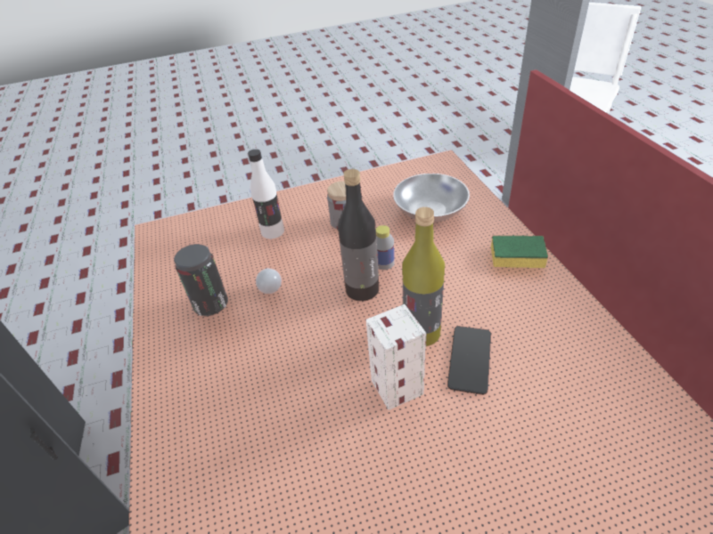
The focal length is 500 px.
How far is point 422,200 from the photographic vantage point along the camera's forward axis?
1337mm

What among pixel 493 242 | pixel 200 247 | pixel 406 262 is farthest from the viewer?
pixel 493 242

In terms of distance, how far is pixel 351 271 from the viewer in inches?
40.59

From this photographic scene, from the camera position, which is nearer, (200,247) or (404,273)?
(404,273)

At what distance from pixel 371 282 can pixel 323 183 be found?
0.488 metres

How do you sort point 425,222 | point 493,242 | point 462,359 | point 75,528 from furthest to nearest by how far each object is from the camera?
point 75,528 → point 493,242 → point 462,359 → point 425,222

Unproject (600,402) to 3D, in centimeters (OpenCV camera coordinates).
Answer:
(42.4, 23.6, 86.8)

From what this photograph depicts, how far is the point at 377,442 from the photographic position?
2.768 feet

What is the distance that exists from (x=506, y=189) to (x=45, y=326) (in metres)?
2.414

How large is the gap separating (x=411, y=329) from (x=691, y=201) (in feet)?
2.312

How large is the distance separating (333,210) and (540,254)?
49.4 centimetres

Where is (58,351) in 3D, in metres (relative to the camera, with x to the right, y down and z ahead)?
(-1.325, 0.374, 2.220)

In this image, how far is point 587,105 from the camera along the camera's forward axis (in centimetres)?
127.0

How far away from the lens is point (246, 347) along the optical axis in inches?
40.00

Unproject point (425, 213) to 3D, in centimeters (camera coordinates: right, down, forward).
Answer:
(11.2, -8.7, 80.7)

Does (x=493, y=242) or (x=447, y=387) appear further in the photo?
(x=493, y=242)

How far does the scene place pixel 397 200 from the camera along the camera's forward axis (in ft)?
4.226

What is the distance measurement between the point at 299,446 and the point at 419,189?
2.513 feet

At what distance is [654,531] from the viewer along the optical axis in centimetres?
71.3

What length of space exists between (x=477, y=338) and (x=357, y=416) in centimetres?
28.3

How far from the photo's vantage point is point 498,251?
3.681 feet

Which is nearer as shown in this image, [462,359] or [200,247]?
[462,359]

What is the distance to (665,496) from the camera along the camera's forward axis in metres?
0.748
